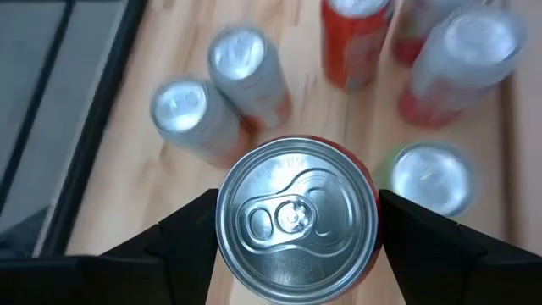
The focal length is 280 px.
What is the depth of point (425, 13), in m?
0.254
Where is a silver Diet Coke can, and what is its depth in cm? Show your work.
Position in the image: (198, 124)
Endpoints: (173, 144), (226, 102)
Size in the image = sqrt((226 - 173)^2 + (144 - 102)^2) = 68 px
Real size ≈ 6.3 cm
Depth = focal length * real size / size in the image = 280 * 6.3 / 68 = 25.9 cm
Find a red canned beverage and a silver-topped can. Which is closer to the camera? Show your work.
Red canned beverage: pixel (356, 19), depth ≈ 23.9 cm
Silver-topped can: pixel (298, 208), depth ≈ 9.4 cm
Depths: 9.4 < 23.9
Closer to the camera: silver-topped can
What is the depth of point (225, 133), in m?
0.285
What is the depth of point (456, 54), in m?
0.206
